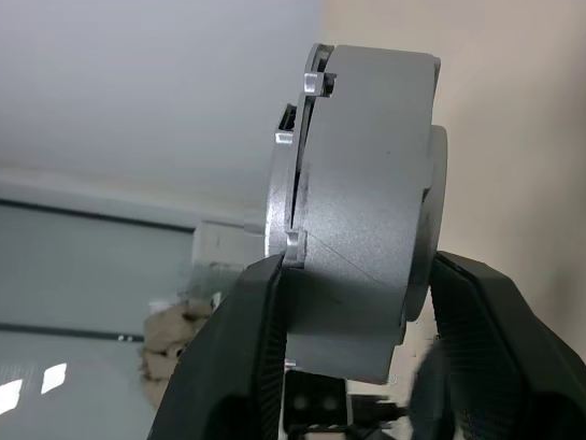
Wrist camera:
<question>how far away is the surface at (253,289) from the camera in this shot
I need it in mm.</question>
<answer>75 mm</answer>
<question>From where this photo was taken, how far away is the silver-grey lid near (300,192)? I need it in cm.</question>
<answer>8.8 cm</answer>
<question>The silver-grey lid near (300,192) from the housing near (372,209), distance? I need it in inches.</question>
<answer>0.6 in</answer>
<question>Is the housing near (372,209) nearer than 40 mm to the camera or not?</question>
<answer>no</answer>
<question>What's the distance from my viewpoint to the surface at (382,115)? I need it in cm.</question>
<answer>9.1 cm</answer>
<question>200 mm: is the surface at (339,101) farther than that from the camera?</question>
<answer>no</answer>
